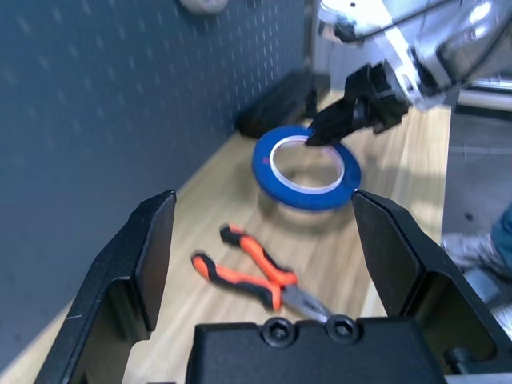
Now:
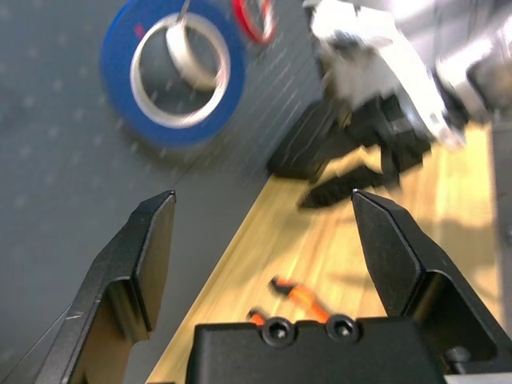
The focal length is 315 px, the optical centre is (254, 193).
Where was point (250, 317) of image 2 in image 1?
[192, 259]
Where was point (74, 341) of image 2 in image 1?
on the gripper
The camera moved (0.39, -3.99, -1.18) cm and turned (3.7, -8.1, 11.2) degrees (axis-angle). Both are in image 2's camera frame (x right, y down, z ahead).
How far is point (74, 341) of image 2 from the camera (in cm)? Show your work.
Same point in image 1: it moves with the camera, so can't triangulate
Depth by eye ≈ 6.1 cm
